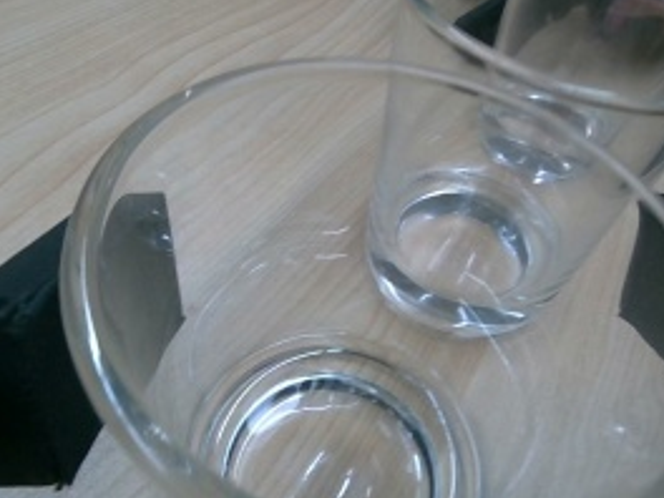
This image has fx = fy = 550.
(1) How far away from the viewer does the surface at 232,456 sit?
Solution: 0.127 meters.
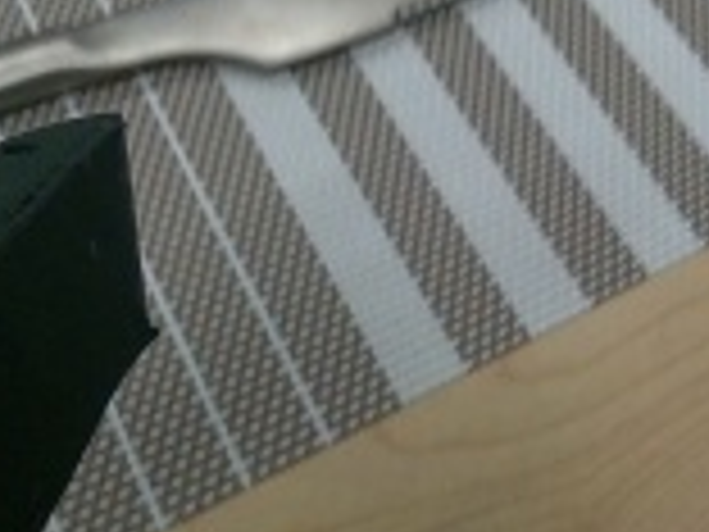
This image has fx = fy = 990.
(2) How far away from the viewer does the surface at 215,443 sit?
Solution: 0.149 meters.
